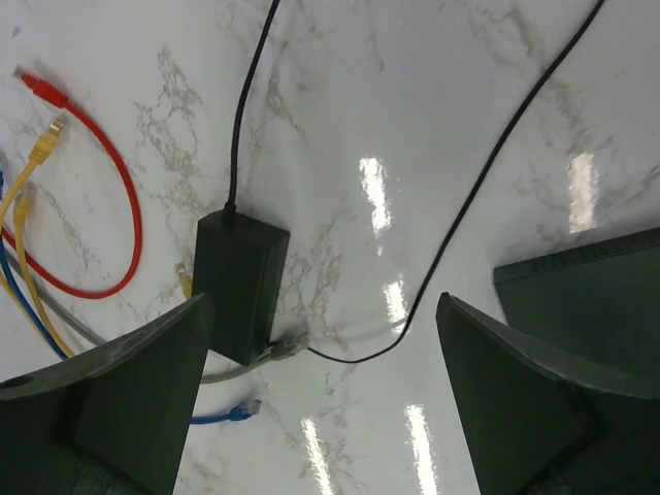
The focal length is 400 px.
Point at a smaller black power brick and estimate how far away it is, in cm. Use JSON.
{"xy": [241, 255], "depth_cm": 27.5}
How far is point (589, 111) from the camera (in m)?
0.207
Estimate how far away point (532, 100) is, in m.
0.215
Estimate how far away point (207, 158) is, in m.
0.303
